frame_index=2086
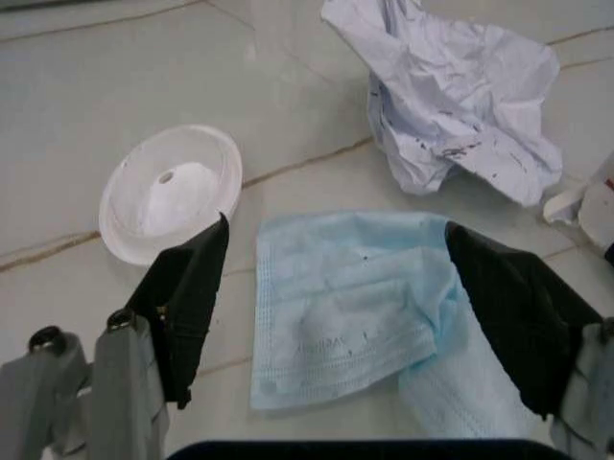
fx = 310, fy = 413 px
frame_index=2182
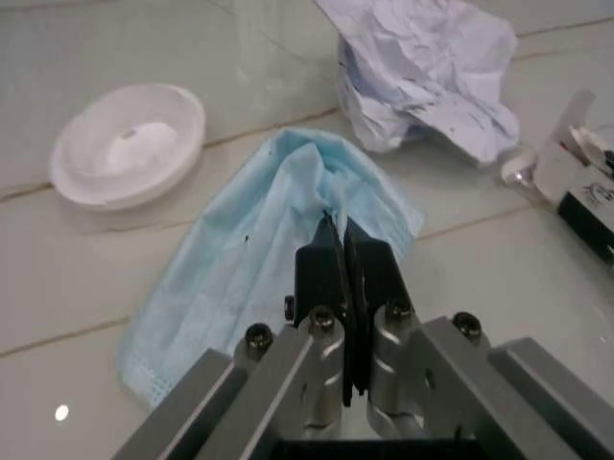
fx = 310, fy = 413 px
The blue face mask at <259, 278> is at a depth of 142 mm.
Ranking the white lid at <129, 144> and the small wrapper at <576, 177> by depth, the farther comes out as the white lid.
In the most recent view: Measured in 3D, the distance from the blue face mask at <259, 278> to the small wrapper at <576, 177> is 161 mm.
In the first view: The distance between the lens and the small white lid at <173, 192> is 214 mm.
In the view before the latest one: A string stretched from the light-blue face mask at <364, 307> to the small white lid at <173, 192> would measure 141 mm.
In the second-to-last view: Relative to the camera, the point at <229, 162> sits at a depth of 207 mm.
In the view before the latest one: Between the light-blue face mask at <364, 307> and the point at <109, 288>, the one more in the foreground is the light-blue face mask at <364, 307>.
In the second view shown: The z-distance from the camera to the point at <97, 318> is 148 mm.
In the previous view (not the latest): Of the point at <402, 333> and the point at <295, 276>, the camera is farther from the point at <295, 276>.
